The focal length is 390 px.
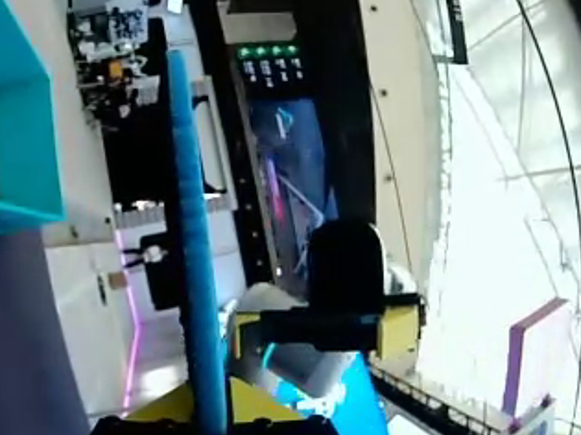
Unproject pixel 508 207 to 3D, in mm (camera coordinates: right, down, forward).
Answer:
(2860, -151, 4527)

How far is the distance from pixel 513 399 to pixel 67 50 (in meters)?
7.03

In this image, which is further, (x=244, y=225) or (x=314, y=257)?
(x=244, y=225)

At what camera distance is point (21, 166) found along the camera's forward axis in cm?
60.2

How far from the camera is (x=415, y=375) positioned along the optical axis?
19.572ft

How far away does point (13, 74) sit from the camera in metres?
0.55

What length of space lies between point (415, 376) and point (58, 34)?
785.0cm

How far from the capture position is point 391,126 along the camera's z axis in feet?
19.12

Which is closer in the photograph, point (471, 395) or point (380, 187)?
point (471, 395)

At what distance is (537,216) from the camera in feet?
13.48

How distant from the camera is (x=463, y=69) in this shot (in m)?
4.88

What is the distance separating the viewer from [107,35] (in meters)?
5.94

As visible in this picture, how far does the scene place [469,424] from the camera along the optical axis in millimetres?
4425

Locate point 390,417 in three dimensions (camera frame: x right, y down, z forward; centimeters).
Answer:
(120.4, 220.3, 389.2)

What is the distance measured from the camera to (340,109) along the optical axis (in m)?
6.60

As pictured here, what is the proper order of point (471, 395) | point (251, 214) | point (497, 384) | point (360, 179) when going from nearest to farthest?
point (497, 384), point (471, 395), point (360, 179), point (251, 214)

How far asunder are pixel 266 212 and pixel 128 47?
13.039ft

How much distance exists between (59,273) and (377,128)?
15.852 ft

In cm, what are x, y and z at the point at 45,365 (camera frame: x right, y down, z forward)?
(-51.2, 32.1, 66.8)

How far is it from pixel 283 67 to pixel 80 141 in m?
3.82

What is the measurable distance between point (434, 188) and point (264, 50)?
387.3 cm

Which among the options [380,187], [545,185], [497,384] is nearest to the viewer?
[545,185]

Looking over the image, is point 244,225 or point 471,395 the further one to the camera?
point 244,225
